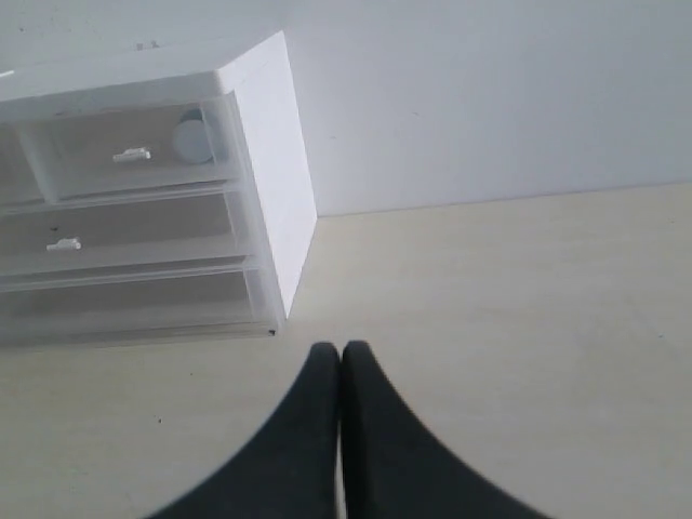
Input: What's the range from the camera to the surface at column 622, row 183? I need it in cm. No need to be exact. Write numbers in words.
Output: Sixty-five centimetres.
Input: Which has the larger distance to the camera, the surface at column 390, row 443 or the surface at column 144, row 429?
Output: The surface at column 144, row 429.
Input: Find the real distance, not the image one, between the surface at column 622, row 183 and the surface at column 58, row 394. I need it in cm. No need to be exact. Write numbers in words.
Output: Sixty-four centimetres.
